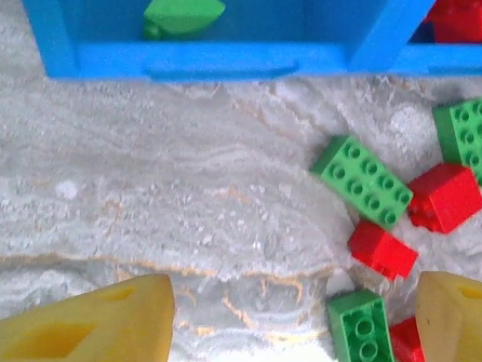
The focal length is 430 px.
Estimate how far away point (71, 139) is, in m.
0.23
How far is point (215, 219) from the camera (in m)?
0.26
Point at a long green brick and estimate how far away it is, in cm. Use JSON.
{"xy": [358, 316], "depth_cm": 27.1}
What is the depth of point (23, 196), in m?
0.22
